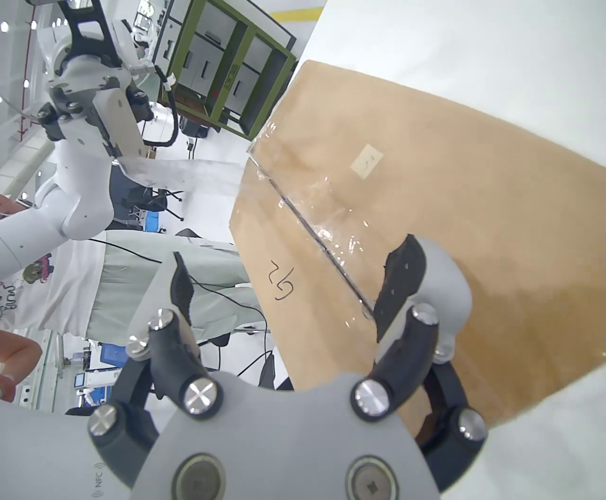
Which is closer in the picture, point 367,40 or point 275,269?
point 275,269

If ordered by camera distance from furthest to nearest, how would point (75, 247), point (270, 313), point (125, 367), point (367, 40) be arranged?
1. point (75, 247)
2. point (367, 40)
3. point (270, 313)
4. point (125, 367)

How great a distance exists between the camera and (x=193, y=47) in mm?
1361

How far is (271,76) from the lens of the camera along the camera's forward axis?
1.510m

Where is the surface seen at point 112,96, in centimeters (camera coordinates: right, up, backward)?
(-13.1, 10.3, -15.3)

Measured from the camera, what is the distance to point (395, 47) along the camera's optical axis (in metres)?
0.340

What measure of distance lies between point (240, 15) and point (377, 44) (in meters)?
1.418

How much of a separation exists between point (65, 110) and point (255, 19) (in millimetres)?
1835

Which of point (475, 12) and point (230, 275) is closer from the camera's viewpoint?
point (475, 12)

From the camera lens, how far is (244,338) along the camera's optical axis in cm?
156.4

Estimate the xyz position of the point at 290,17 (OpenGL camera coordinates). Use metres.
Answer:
(-0.032, 1.839, -1.758)

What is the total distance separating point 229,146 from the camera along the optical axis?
225.5cm

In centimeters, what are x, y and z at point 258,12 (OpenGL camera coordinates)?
(-23.7, 149.1, -138.2)

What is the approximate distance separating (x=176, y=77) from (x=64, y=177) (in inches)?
59.52

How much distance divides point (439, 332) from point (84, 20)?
0.350 metres

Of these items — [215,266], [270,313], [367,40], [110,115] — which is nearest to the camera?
[110,115]

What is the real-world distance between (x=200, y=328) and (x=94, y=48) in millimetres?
730

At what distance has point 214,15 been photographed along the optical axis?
1267 mm

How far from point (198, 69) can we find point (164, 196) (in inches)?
74.39

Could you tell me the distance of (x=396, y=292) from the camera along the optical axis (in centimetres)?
8.9

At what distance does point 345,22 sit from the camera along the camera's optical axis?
16.65 inches

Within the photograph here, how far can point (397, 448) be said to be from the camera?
49 mm

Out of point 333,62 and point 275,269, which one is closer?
point 275,269
